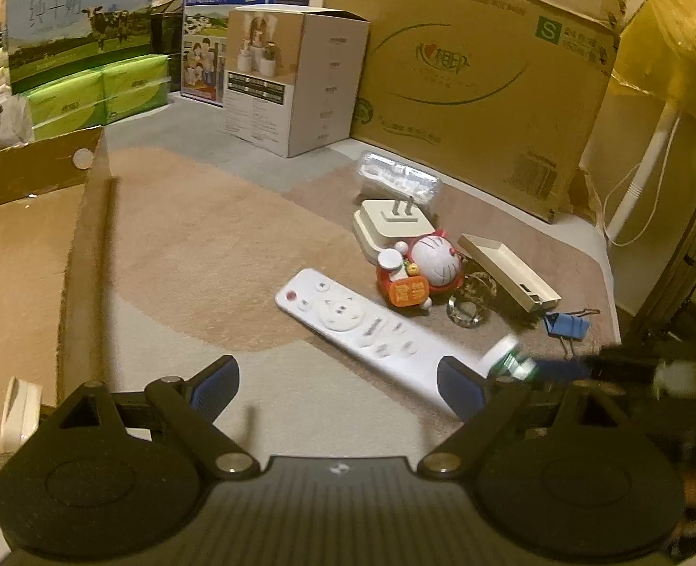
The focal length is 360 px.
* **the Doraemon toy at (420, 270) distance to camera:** 251 mm
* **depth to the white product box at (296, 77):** 339 mm
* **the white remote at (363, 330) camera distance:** 224 mm
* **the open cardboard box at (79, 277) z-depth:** 162 mm
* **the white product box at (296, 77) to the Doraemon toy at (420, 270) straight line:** 256 mm
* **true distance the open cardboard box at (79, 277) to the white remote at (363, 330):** 178 mm
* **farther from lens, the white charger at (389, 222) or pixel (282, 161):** pixel (282, 161)
